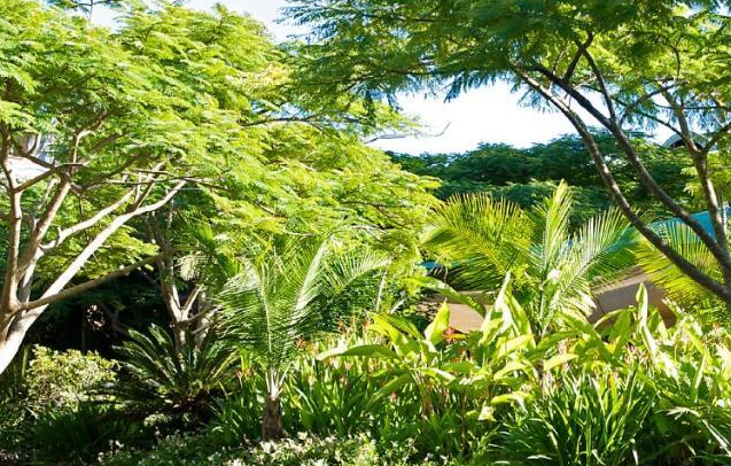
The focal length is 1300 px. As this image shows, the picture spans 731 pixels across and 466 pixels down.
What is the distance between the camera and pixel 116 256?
21.3 m

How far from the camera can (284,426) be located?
16.9 metres

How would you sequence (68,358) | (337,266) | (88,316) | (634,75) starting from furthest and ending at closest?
(88,316), (68,358), (337,266), (634,75)

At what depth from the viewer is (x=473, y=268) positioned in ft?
59.5

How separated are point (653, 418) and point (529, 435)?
1284 mm

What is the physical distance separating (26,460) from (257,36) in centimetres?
746

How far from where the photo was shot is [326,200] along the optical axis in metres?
17.7

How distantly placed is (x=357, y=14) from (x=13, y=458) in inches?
488

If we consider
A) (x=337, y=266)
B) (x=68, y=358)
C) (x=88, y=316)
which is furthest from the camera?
(x=88, y=316)

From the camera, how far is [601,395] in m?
13.4

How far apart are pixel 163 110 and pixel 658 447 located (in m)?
6.59

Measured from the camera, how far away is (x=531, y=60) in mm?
9066

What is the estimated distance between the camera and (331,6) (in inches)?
406

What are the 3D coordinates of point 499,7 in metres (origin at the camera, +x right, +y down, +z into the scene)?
(0.87, -1.46, 8.46)

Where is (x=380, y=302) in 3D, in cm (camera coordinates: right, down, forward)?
(22, 101, 1888)

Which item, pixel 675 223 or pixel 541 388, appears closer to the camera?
pixel 541 388

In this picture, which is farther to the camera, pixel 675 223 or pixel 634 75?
pixel 675 223

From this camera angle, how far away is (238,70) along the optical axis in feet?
55.7

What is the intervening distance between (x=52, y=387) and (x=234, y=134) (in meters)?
9.37

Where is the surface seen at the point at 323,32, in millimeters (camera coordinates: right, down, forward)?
(-335, -1589, 10412)

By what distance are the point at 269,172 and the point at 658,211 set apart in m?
12.6

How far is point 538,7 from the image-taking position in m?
8.54

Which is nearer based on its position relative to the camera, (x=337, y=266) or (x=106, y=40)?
(x=106, y=40)
